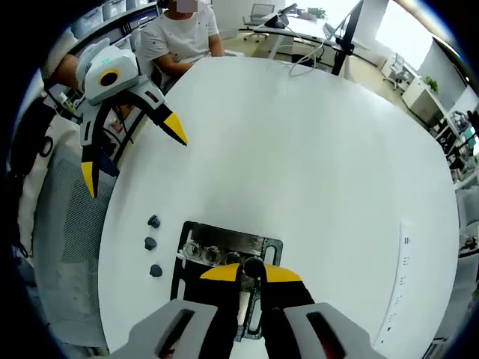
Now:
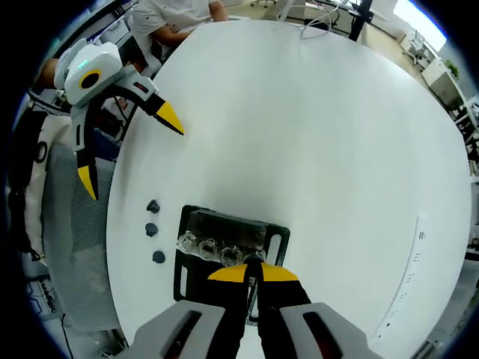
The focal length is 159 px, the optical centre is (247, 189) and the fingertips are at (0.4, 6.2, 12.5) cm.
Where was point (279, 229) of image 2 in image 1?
[273, 242]
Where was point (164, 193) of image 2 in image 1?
[163, 208]
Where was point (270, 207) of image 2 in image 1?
[263, 221]
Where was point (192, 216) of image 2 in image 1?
[194, 227]
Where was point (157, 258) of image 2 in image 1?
[155, 272]
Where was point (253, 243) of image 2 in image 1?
[252, 249]
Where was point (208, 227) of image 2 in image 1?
[211, 236]
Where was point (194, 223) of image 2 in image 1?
[196, 231]
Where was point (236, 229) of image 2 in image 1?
[237, 236]
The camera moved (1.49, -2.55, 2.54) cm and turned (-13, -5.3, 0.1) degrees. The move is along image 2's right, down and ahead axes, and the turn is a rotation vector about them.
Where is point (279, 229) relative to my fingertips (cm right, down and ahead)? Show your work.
In image 1: (273, 242)
Lens distortion: small
Corrected for the turn = (273, 242) rotated by (13, 5.3, -0.1) degrees = (287, 205)
Parallax in y = 205 - 229 = -24 px
Pixels from centre = 205 - 189 = 16 px
Depth = (focal length * move down - pixels from centre * move ahead) / parallax = (159 * (-2.55) - 16 * 2.54) / (-24) = (-405.45 - 40.64) / (-24) = -446.09 / (-24) = 18.6 cm
Right of the camera ~ 3.9 cm
Down from the camera ~ 4.9 cm
From the fingertips = (right, down, depth) - fingertips = (3.9, 4.9, 18.6) - (0.4, 6.2, 12.5) = (3.5, -1.3, 6.1) cm
Between the fingers? no
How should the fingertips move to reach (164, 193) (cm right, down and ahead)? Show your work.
In image 1: (163, 208)
Lens distortion: too large to triangulate
Depth ~ 20.7 cm
Right of the camera ~ -12.0 cm
Down from the camera ~ 0.5 cm
From the fingertips = (right, down, depth) - fingertips = (-12.0, 0.5, 20.7) - (0.4, 6.2, 12.5) = (-12.4, -5.7, 8.2) cm
Between the fingers? no
